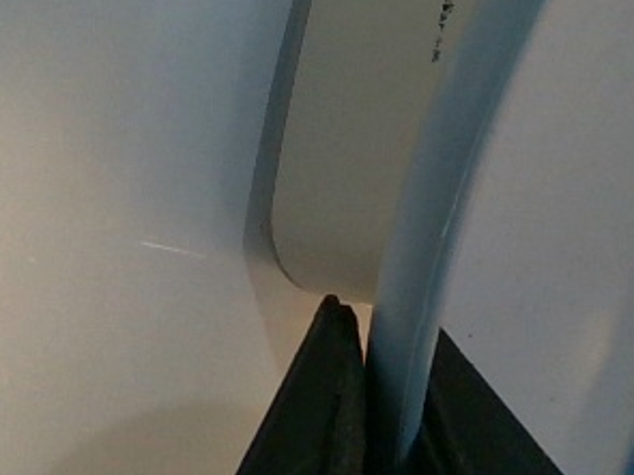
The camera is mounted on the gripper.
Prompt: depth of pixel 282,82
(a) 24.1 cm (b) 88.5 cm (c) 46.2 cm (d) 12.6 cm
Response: c

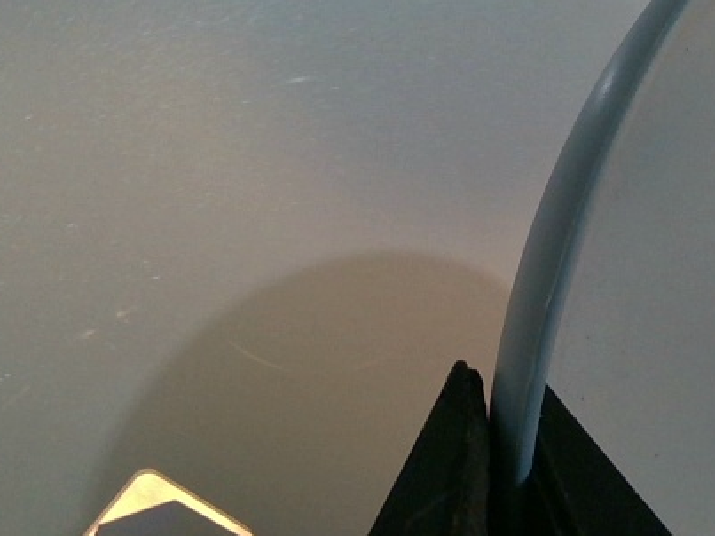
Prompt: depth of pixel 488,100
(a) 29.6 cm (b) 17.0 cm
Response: a

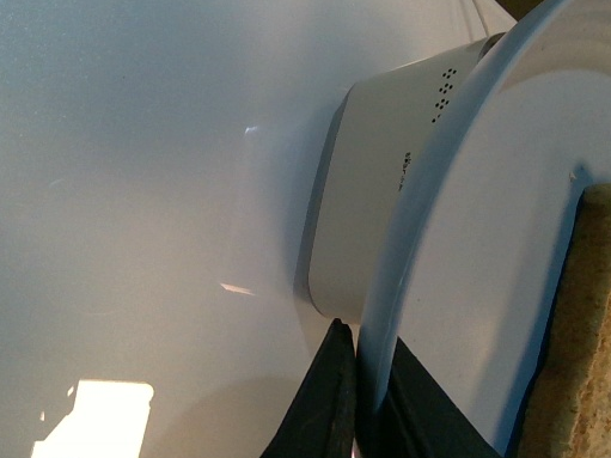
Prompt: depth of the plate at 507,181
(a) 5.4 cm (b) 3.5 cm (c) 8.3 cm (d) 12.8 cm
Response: d

